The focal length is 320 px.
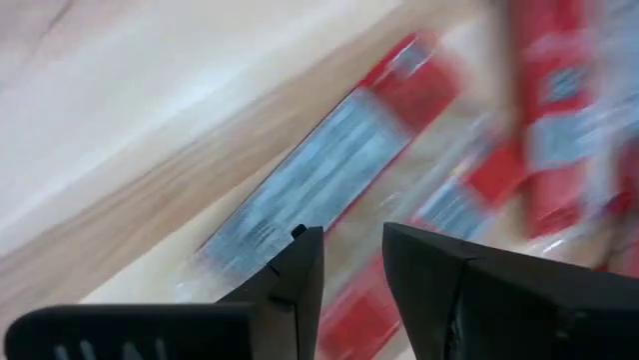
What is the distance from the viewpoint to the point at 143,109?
5.84 inches

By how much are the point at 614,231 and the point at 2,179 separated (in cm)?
34.8

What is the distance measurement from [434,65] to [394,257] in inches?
5.29

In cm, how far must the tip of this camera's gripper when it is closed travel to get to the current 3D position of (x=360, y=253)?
7.2

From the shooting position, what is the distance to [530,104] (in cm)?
19.6

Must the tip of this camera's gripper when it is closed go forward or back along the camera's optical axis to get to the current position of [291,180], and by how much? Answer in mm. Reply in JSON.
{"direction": "forward", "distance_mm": 56}

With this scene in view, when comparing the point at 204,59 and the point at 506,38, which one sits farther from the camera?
the point at 506,38

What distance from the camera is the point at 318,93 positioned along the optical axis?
167 millimetres

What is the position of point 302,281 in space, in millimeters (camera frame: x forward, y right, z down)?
(68, -4, 21)

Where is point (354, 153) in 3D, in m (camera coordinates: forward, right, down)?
(0.172, 0.017, -0.016)

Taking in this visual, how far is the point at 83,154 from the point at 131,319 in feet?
0.463

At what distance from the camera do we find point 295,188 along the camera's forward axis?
16.6 cm

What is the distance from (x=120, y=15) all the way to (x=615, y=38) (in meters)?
0.289

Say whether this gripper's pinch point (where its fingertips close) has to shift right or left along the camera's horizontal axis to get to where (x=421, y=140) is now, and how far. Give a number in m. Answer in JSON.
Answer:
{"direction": "right", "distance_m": 0.046}

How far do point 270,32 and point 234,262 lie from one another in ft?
0.380

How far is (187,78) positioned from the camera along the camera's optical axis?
15.2cm

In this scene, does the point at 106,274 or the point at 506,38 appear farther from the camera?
the point at 506,38

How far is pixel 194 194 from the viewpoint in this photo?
6.13 inches

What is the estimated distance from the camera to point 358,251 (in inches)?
6.97

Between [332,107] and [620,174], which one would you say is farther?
[620,174]

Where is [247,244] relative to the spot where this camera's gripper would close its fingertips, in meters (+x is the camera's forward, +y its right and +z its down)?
(0.053, -0.048, 0.012)

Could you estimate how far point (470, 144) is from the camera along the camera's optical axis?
0.190m

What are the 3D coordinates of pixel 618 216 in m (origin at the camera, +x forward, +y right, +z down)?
(0.218, 0.202, 0.023)

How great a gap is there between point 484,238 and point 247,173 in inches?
5.75

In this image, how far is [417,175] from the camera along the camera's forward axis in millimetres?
183
